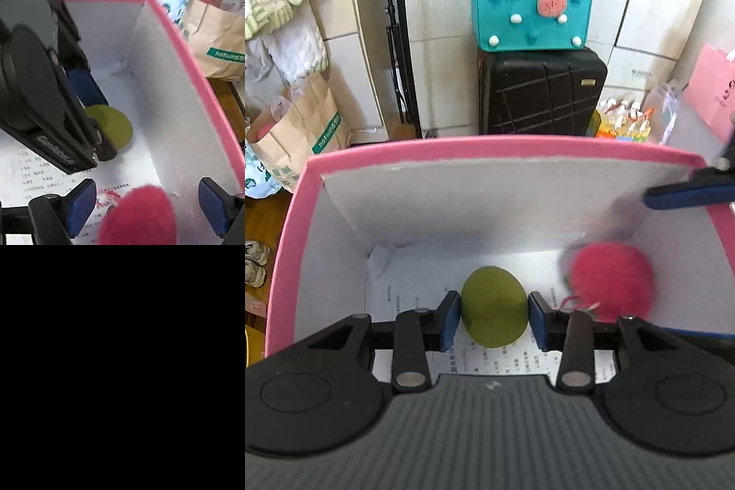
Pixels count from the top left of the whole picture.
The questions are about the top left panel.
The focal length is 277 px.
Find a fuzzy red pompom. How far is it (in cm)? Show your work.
Pixel: (138, 223)
Opposite edges: (100, 223), (176, 223)
Apparent size = 176 - 100 = 76 px
Physical size ≈ 6.0 cm
Distance from the camera = focal length × physical size / apparent size = 277 × 6.0 / 76 = 21.9 cm
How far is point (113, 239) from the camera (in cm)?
19.5
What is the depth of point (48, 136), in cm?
11.3
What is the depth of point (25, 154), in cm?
23.4
